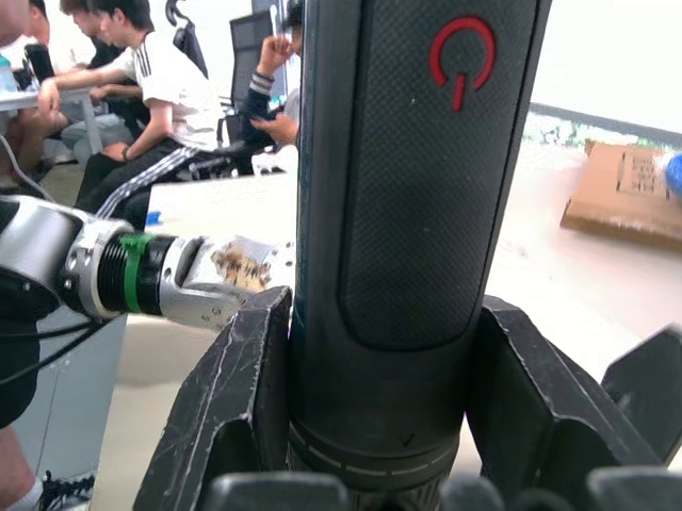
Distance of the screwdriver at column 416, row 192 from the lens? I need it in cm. 5.9 cm.
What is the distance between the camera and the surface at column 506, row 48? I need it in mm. 56 mm.
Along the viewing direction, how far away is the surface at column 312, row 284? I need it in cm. 6.6 cm.
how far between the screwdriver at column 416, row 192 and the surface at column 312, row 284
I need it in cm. 2.2 cm.
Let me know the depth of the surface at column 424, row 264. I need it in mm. 63 mm.
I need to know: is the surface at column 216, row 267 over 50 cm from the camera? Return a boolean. False
